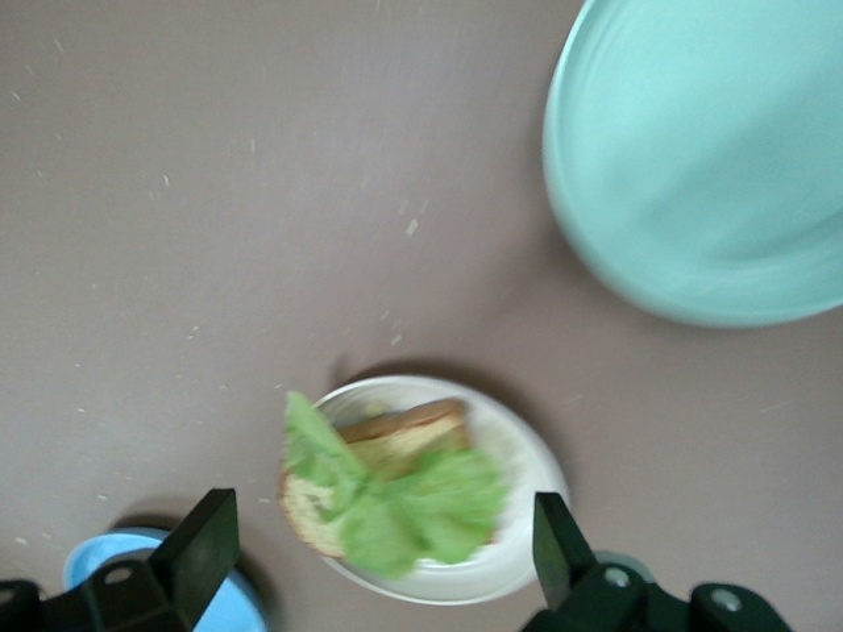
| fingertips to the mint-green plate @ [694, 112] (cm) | 23 |
